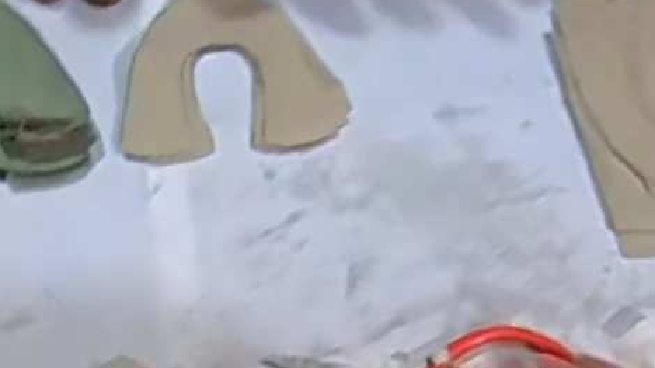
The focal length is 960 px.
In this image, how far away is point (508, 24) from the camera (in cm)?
83.1

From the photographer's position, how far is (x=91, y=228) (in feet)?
2.31

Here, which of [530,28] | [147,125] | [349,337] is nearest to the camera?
[349,337]

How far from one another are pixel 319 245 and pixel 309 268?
0.068ft

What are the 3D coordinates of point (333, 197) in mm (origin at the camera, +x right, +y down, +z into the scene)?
(3, 9, 734)

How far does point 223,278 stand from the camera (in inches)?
27.30

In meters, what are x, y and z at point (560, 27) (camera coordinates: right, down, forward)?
(0.194, -0.132, 0.824)

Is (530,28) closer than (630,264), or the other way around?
(630,264)

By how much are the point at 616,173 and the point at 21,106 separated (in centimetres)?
44.9

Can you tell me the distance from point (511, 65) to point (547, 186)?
0.11 m

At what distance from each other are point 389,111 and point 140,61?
206mm

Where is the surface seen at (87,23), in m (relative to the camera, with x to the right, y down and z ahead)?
(-0.206, -0.138, 0.805)

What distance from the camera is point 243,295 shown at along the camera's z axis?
0.69 m

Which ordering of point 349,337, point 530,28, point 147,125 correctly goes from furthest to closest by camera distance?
point 530,28 → point 147,125 → point 349,337

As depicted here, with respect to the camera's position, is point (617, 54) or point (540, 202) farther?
point (617, 54)

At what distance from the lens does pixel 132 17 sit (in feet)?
2.65

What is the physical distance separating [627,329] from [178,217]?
321 mm

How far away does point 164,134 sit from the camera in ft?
2.44

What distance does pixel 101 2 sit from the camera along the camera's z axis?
807 millimetres

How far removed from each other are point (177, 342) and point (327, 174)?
172mm

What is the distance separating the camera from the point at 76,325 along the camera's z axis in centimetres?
66.5

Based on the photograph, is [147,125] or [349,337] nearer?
[349,337]

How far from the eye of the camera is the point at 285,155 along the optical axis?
750mm
